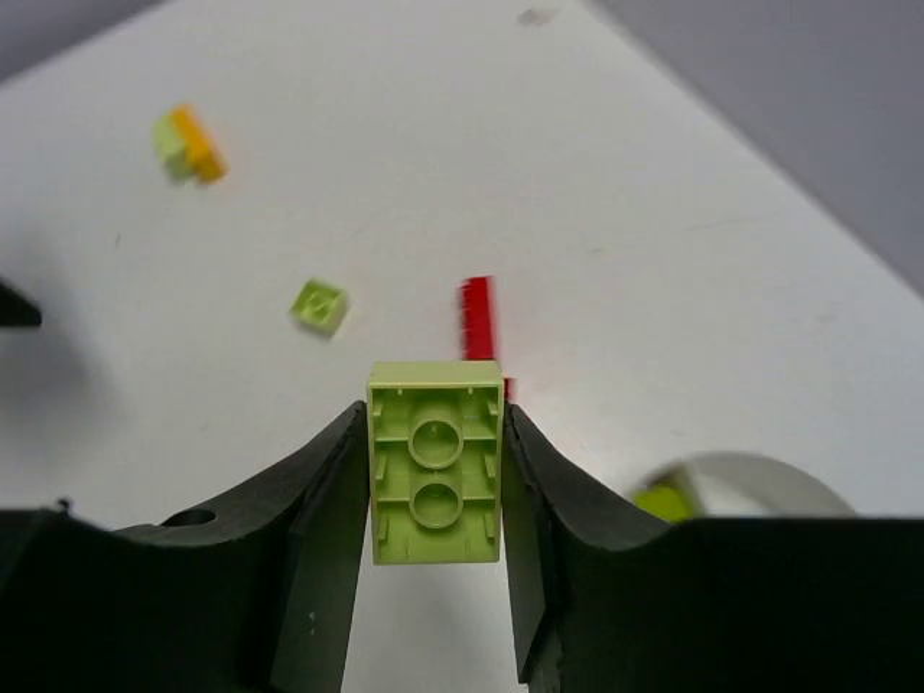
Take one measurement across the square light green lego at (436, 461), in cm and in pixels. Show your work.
Real size ~ 5.1 cm
Edge pixels: (436, 363), (436, 562)
Apparent size = 562 - 363 = 199 px
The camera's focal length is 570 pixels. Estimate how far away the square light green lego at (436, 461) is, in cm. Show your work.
Depth = focal length * real size / apparent size = 570 * 5.1 / 199 = 14.6 cm
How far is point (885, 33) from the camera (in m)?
0.33
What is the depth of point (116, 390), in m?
0.45
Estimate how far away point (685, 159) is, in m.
0.48
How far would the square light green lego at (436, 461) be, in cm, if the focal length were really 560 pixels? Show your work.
Depth = focal length * real size / apparent size = 560 * 5.1 / 199 = 14.4 cm
